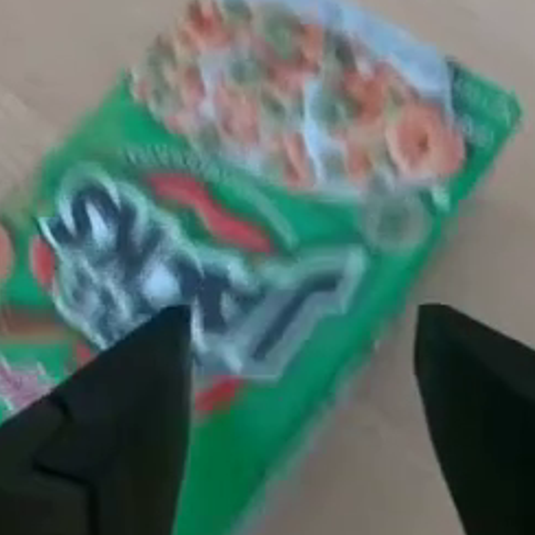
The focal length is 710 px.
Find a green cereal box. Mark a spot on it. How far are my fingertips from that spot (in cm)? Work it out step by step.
Where the fingertips would meet: pixel (302, 331), depth ~ 10.9 cm
Green cereal box: pixel (246, 196), depth ~ 13.5 cm
Ahead = object depth - fingertip depth = 13.5 - 10.9 = 2.6 cm
Right of the fingertips ~ -0.8 cm
Down from the fingertips ~ -2.1 cm
Straight-line distance = sqrt(ahead**2 + right**2 + down**2) = sqrt(2.6**2 + (-0.8)**2 + (-2.1)**2) = 3.4 cm
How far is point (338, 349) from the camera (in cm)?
12.3
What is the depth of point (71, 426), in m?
0.066
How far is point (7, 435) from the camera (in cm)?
6.5
